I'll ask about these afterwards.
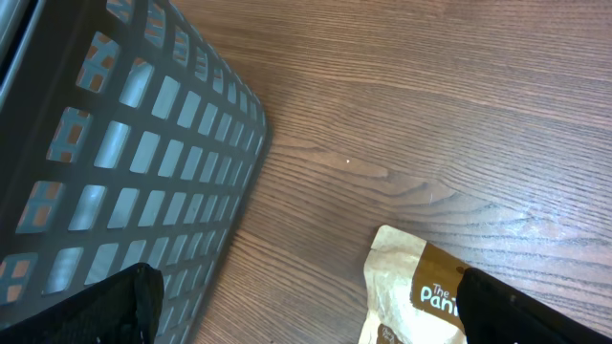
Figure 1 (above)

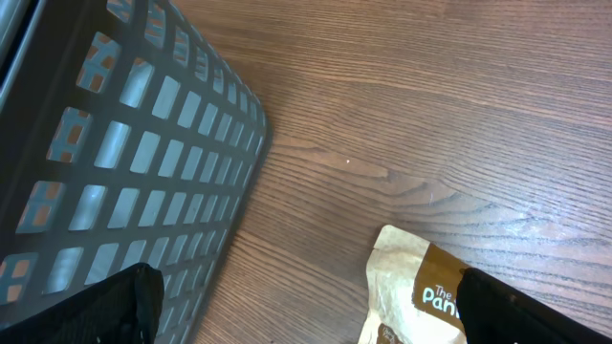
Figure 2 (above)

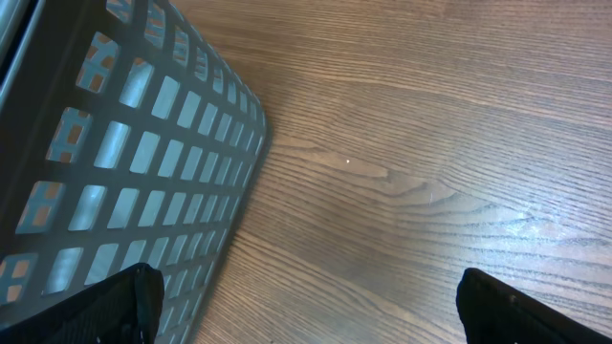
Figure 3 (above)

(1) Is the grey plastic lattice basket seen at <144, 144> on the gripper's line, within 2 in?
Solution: no
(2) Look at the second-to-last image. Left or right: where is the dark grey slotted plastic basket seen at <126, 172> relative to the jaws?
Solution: left
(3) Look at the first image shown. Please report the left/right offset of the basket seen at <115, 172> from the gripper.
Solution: left 4.2 in
